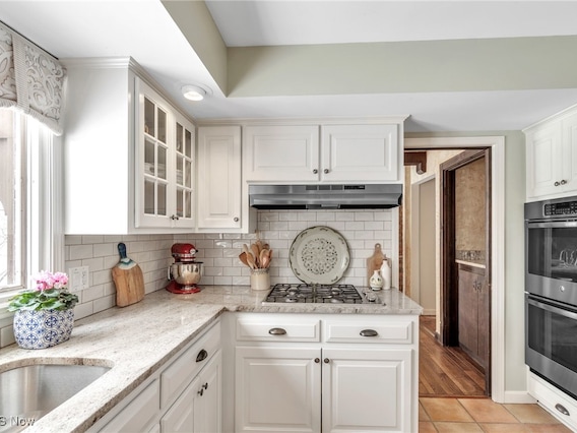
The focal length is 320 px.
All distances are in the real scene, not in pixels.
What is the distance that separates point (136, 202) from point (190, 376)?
0.84 m

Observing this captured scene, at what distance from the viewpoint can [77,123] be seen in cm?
155

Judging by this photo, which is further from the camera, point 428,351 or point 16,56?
point 428,351

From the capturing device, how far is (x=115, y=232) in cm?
153

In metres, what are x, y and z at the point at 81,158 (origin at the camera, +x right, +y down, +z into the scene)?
(-0.96, -0.27, 1.56)

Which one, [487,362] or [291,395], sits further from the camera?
[487,362]

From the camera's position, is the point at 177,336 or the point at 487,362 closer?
the point at 177,336

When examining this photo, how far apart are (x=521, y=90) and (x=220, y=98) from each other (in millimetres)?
1709

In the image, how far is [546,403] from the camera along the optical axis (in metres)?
2.16

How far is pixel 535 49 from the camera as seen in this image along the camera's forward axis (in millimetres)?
1735

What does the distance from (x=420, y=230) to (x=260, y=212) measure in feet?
10.5

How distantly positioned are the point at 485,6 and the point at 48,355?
7.89 ft

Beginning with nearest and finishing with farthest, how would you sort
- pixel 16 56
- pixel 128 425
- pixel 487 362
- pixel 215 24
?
pixel 128 425, pixel 16 56, pixel 215 24, pixel 487 362

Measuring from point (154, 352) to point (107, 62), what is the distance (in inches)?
50.8

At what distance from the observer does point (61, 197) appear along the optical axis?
156 cm

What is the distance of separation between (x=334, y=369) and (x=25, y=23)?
2178mm

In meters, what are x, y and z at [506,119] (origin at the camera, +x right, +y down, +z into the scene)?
(1.53, -0.68, 2.19)

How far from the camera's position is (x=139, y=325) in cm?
156

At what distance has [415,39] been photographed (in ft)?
5.95

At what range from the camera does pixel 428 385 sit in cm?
270

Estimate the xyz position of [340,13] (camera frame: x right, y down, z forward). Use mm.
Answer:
(268, -1032, 1634)

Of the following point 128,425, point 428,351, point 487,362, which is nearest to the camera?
point 128,425

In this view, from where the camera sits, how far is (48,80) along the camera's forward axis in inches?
57.3
